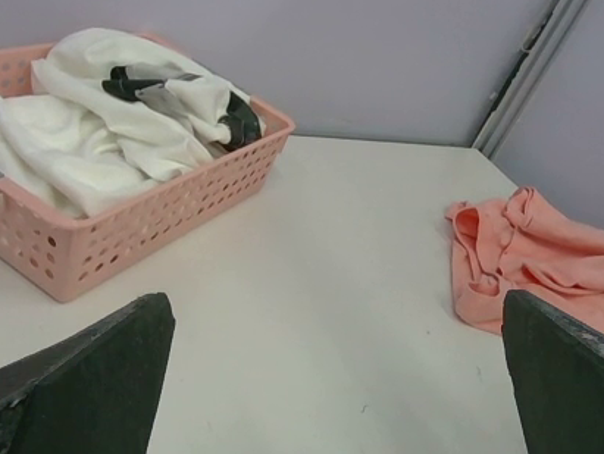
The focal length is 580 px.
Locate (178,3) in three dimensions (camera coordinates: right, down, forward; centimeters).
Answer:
(-13.1, -23.8, 62.1)

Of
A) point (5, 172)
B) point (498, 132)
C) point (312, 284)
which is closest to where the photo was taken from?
point (5, 172)

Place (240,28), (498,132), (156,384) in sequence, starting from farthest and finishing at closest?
(498,132), (240,28), (156,384)

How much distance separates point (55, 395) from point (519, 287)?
1.916 feet

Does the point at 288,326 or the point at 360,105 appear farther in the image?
the point at 360,105

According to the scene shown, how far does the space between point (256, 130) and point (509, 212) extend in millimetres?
343

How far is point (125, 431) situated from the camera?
0.117 metres

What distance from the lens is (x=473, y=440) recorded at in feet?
1.466

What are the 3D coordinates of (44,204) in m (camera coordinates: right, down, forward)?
(-0.162, -0.014, 0.373)

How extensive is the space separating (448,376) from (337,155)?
35.3 centimetres

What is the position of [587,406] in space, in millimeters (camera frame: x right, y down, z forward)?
(49, 31, 94)

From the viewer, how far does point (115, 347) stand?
113 mm

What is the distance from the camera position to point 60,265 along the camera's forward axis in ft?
1.301

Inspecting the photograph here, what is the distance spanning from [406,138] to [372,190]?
9.80 inches

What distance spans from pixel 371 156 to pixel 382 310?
1.009ft

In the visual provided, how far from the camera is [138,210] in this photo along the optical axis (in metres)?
0.432

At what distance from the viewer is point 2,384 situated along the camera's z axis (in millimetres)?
91

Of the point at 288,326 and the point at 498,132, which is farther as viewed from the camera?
the point at 498,132

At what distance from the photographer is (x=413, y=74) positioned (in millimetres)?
842

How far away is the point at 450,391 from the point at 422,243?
214 millimetres

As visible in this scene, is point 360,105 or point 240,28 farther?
point 360,105

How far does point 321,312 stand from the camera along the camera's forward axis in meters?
0.506

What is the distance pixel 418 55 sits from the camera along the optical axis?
2.690 feet
